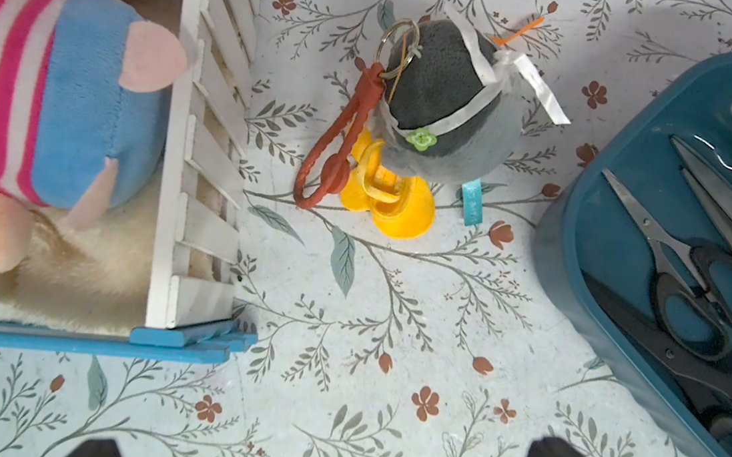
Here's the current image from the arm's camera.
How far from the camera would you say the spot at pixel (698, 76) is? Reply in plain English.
The camera depth at the spot at pixel (698, 76) is 22.8 cm.
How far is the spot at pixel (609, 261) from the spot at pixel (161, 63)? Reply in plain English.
The vector from the spot at pixel (609, 261) to the spot at pixel (161, 63) has a length of 26.0 cm.
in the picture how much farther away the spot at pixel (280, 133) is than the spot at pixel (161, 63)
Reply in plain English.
The extra depth of the spot at pixel (280, 133) over the spot at pixel (161, 63) is 11.1 cm.
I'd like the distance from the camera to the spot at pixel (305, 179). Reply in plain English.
The estimated depth of the spot at pixel (305, 179) from the camera is 27.1 cm.
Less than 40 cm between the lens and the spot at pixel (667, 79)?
Yes.
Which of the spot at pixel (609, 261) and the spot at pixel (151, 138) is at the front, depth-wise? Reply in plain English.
Comparing the spot at pixel (609, 261) with the spot at pixel (151, 138), the nearer to the camera is the spot at pixel (151, 138).
